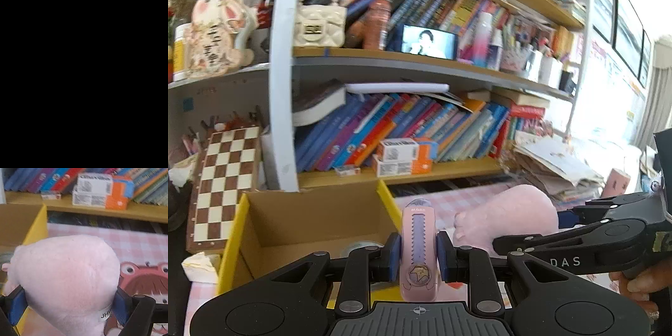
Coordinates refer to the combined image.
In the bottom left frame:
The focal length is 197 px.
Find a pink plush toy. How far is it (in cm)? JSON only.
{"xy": [69, 273], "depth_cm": 11.4}
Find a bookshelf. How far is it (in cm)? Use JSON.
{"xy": [100, 170], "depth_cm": 51.1}
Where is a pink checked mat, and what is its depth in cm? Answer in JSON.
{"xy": [166, 244], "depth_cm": 46.6}
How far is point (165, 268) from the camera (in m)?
0.402
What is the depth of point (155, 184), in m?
0.505
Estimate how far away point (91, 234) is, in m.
0.496
